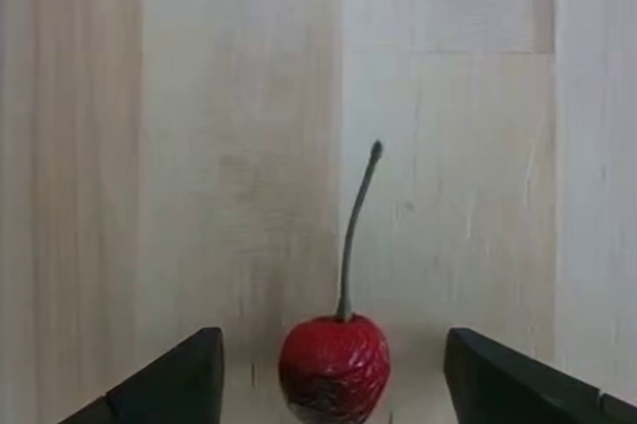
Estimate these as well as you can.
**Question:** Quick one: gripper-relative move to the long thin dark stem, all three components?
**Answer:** 0.1 cm to the left, then 0.8 cm up, then 0.1 cm forward

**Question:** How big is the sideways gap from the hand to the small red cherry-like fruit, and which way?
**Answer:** 0.4 cm to the left

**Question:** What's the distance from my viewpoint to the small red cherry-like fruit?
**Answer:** about 9.3 cm

